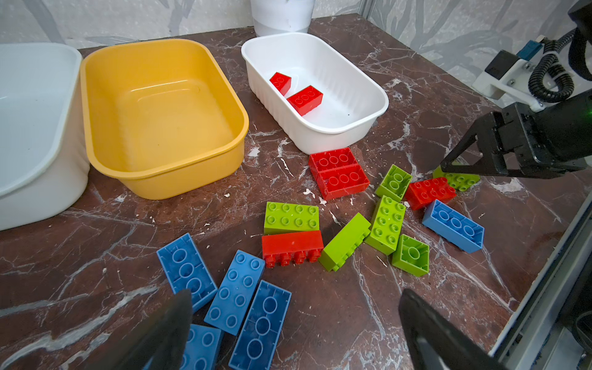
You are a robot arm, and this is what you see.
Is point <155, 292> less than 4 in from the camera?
No.
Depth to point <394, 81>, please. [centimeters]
48.0 cm.
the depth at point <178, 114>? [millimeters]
331 mm.
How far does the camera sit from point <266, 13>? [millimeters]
377 mm.
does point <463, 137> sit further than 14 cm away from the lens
Yes.
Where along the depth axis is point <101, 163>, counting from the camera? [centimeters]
19.8 cm.
